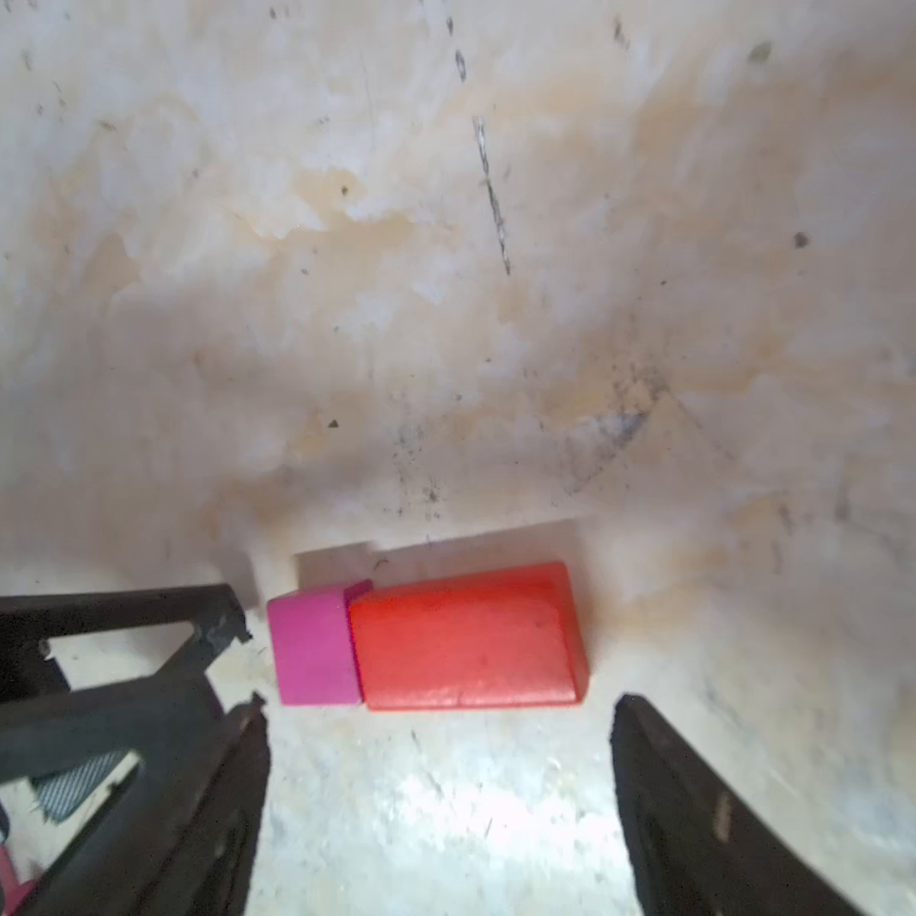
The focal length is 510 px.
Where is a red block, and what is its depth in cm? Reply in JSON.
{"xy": [471, 640], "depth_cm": 12.9}
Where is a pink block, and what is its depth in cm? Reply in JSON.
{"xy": [314, 653], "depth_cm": 15.0}
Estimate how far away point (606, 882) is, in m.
0.13
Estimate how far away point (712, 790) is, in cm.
7.1
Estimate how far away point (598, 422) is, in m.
0.13
